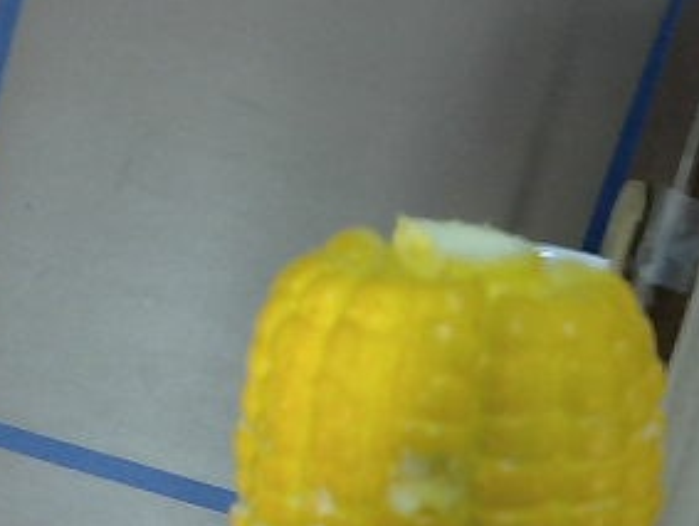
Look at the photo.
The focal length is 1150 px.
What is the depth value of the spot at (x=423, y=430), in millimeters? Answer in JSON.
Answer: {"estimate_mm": 123}
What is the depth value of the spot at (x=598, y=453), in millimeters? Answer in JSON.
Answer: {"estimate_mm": 127}
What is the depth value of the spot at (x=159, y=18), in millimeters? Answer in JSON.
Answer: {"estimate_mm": 437}
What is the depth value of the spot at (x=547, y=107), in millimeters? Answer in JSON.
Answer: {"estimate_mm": 437}
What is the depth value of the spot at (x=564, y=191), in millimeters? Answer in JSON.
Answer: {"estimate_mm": 441}
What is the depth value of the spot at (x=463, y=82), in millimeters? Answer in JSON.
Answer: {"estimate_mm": 437}
